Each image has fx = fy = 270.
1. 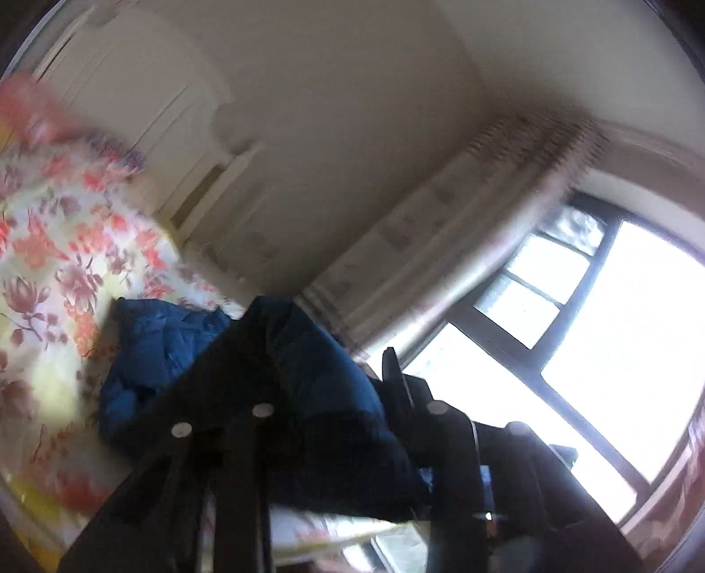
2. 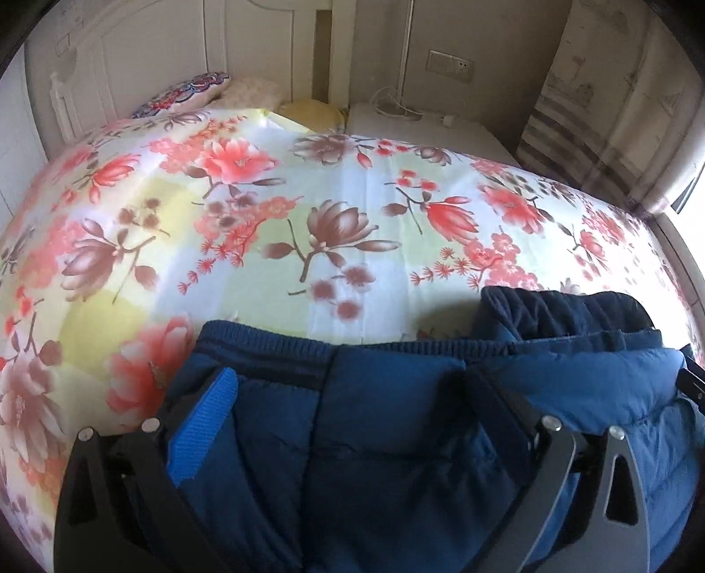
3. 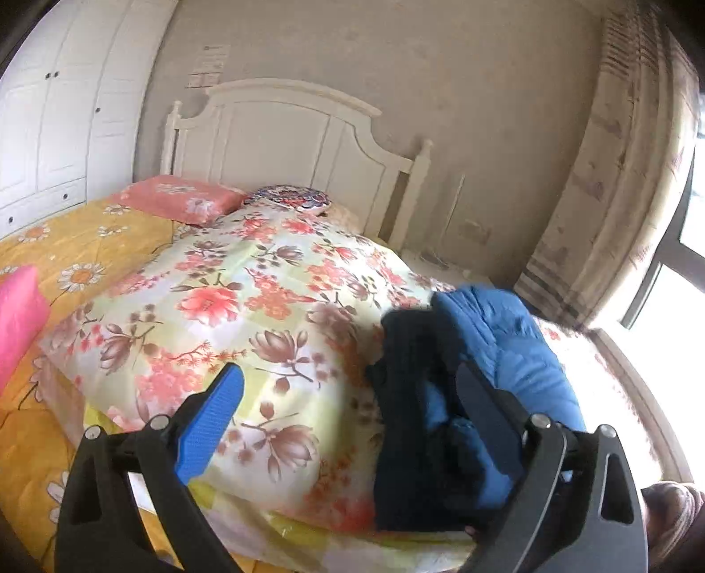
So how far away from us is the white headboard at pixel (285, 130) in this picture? The camera depth at the white headboard at pixel (285, 130) is 4.0 feet.
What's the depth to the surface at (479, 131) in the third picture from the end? The camera is separated from the surface at (479, 131) in the third picture from the end by 5.2 feet.
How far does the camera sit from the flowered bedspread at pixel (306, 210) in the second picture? The photo places the flowered bedspread at pixel (306, 210) in the second picture at a depth of 0.7 feet.
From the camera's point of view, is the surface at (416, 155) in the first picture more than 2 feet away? yes
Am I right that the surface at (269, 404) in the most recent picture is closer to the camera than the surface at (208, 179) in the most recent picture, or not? yes
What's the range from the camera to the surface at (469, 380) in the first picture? The photo places the surface at (469, 380) in the first picture at a depth of 4.0 feet.
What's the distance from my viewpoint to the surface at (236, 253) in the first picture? The photo places the surface at (236, 253) in the first picture at a depth of 4.4 feet.
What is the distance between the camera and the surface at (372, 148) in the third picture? The camera sees the surface at (372, 148) in the third picture at a depth of 4.0 feet.
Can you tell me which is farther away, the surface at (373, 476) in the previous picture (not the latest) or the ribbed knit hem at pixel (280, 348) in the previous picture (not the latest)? Given the surface at (373, 476) in the previous picture (not the latest) and the ribbed knit hem at pixel (280, 348) in the previous picture (not the latest), the farther one from the lens is the ribbed knit hem at pixel (280, 348) in the previous picture (not the latest).
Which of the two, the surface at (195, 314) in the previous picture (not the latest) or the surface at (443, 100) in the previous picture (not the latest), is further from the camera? Measured from the camera, the farther of the surface at (195, 314) in the previous picture (not the latest) and the surface at (443, 100) in the previous picture (not the latest) is the surface at (443, 100) in the previous picture (not the latest).
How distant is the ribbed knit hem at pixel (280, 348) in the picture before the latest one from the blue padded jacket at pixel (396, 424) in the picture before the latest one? The real-world distance between the blue padded jacket at pixel (396, 424) in the picture before the latest one and the ribbed knit hem at pixel (280, 348) in the picture before the latest one is approximately 0.2 feet.
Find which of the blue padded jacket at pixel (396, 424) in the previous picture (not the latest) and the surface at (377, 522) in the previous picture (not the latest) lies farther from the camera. Of the blue padded jacket at pixel (396, 424) in the previous picture (not the latest) and the surface at (377, 522) in the previous picture (not the latest), the more distant from the viewpoint is the blue padded jacket at pixel (396, 424) in the previous picture (not the latest).
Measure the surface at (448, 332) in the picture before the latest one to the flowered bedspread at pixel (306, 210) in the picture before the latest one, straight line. The estimated distance from the flowered bedspread at pixel (306, 210) in the picture before the latest one to the surface at (448, 332) in the picture before the latest one is 0.5 feet.
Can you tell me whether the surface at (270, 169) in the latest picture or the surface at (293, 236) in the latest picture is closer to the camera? For the surface at (270, 169) in the latest picture versus the surface at (293, 236) in the latest picture, closer to the camera is the surface at (293, 236) in the latest picture.
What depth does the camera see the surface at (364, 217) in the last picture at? The camera is separated from the surface at (364, 217) in the last picture by 4.5 feet.
